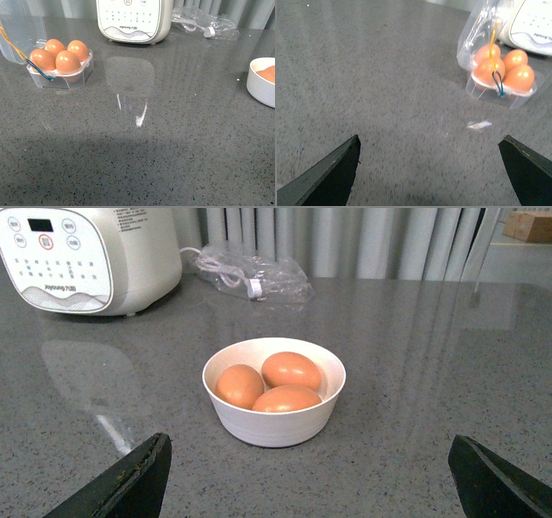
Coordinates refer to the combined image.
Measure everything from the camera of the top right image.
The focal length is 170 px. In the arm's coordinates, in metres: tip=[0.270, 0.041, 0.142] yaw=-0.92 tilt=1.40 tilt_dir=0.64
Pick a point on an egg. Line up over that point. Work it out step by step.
Egg: pixel (519, 77)
Spot straight below the gripper: (412, 201)
Gap right in the image: about 0.146 m
Gap up in the image: about 0.150 m
Image right, in the arm's axes = (cos(yaw), sin(yaw)) = (cos(-0.92), sin(-0.92)) = (0.606, -0.796)
Image up, in the arm's axes = (-sin(yaw), cos(yaw)) = (0.796, 0.606)
Move = gap right * image right + gap up * image up = 0.146 * (0.606, -0.796) + 0.150 * (0.796, 0.606) = (0.208, -0.025) m
Target = tip + move = (0.270, 0.041) + (0.208, -0.025) = (0.478, 0.016) m
Distance to move = sqrt(0.208^2 + (-0.025)^2) = 0.209 m
Lined up already (within 0.02 m)? 0.209 >= 0.02, so no
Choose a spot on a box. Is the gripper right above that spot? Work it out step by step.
Box: pixel (483, 91)
Spot straight below the gripper: (412, 201)
Gap right in the image: about 0.102 m
Gap up in the image: about 0.149 m
Image right, in the arm's axes = (cos(yaw), sin(yaw)) = (cos(-0.92), sin(-0.92)) = (0.606, -0.796)
Image up, in the arm's axes = (-sin(yaw), cos(yaw)) = (0.796, 0.606)
Move = gap right * image right + gap up * image up = 0.102 * (0.606, -0.796) + 0.149 * (0.796, 0.606) = (0.180, 0.009) m
Target = tip + move = (0.270, 0.041) + (0.180, 0.009) = (0.450, 0.050) m
Distance to move = sqrt(0.180^2 + 0.009^2) = 0.180 m
Lined up (within 0.02 m)? 0.180 >= 0.02, so no
